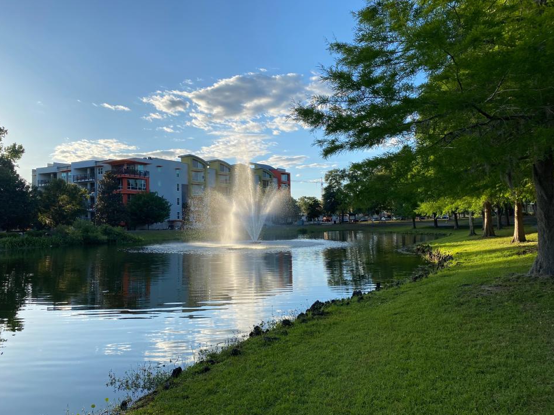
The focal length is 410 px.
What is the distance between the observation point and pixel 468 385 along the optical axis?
5.89 metres

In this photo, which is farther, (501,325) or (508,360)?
(501,325)

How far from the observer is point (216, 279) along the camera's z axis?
21.6 meters

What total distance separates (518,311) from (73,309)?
14924 mm

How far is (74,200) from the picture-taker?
6555 centimetres

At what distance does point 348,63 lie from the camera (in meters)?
8.92

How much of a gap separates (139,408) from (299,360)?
9.79 ft

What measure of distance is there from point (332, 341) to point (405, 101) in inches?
209

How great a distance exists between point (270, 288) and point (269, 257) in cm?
1263

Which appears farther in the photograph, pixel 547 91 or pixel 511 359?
pixel 547 91

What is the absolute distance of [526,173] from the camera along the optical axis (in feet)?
44.6

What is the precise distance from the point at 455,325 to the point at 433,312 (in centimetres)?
127

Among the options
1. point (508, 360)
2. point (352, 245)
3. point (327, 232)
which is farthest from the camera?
point (327, 232)

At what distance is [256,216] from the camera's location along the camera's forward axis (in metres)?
52.7

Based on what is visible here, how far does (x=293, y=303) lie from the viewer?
51.0 feet

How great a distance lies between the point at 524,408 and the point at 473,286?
7.17 meters

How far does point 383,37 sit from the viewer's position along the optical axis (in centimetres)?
897

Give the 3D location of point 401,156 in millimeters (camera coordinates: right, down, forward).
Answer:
(2617, -1069, 8567)

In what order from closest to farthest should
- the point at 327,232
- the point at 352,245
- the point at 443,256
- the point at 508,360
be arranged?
1. the point at 508,360
2. the point at 443,256
3. the point at 352,245
4. the point at 327,232

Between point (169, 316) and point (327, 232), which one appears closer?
point (169, 316)

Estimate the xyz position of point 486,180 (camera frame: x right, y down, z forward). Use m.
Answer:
(6.41, -0.82, 12.43)

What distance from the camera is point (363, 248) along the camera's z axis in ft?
132

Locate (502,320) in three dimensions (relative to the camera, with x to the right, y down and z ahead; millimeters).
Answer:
(4646, 2341, 8379)
